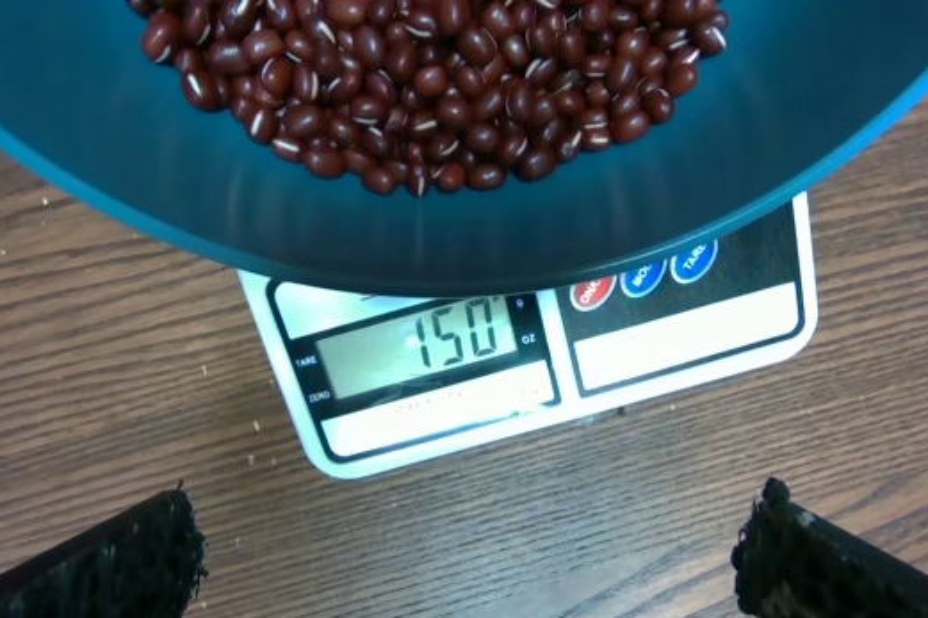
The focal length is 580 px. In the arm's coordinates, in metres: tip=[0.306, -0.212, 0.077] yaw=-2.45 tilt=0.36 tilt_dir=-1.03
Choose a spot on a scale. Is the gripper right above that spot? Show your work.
Scale: pixel (419, 376)
Where the gripper would land: (465, 416)
Error right in the image ≈ -0.013 m
Error up in the image ≈ 0.012 m
Image right, in the arm's axes = (cos(yaw), sin(yaw)) = (cos(-2.45), sin(-2.45)) = (-0.770, -0.638)
Image up, in the arm's axes = (-sin(yaw), cos(yaw)) = (0.638, -0.770)
Move = error right × image right + error up × image up = -0.013 × (-0.770, -0.638) + 0.012 × (0.638, -0.770) = (0.018, -0.001) m
New position = tip + move = (0.306, -0.212) + (0.018, -0.001) = (0.324, -0.213) m
Length of the move = √(0.018² + (-0.001)²) = 0.018 m
Lined up (within 0.02 m)? 0.018 < 0.02, so yes
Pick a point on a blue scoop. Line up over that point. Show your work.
Blue scoop: pixel (36, 65)
Where the gripper would land: (465, 416)
Error right in the image ≈ -0.064 m
Error up in the image ≈ 0.071 m
Image right, in the arm's axes = (cos(yaw), sin(yaw)) = (cos(-2.45), sin(-2.45)) = (-0.770, -0.638)
Image up, in the arm's axes = (-sin(yaw), cos(yaw)) = (0.638, -0.770)
Move = error right × image right + error up × image up = -0.064 × (-0.770, -0.638) + 0.071 × (0.638, -0.770) = (0.095, -0.014) m
New position = tip + move = (0.306, -0.212) + (0.095, -0.014) = (0.401, -0.226) m
Length of the move = √(0.095² + (-0.014)²) = 0.096 m
Already lined up (within 0.02 m)? 0.096 ≥ 0.02, so no
